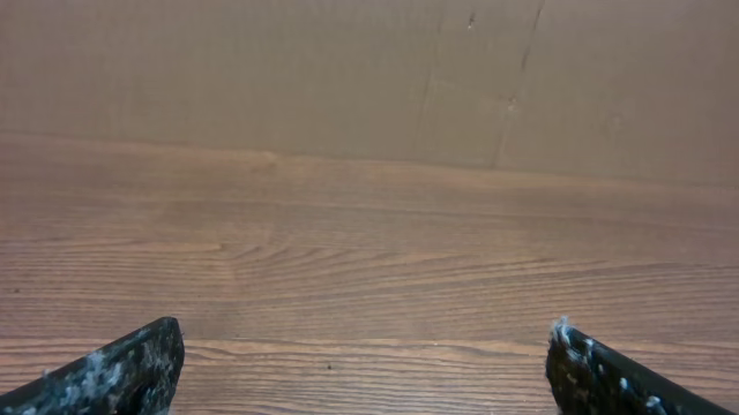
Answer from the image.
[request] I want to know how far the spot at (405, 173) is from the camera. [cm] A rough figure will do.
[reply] 59 centimeters
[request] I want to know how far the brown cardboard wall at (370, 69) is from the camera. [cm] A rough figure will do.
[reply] 55 centimeters
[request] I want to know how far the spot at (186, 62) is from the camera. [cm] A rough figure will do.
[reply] 52 centimeters
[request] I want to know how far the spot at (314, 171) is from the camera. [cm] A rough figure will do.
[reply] 56 centimeters
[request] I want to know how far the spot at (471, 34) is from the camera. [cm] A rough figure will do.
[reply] 54 centimeters
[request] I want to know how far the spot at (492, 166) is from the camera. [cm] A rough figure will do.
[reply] 65 centimeters
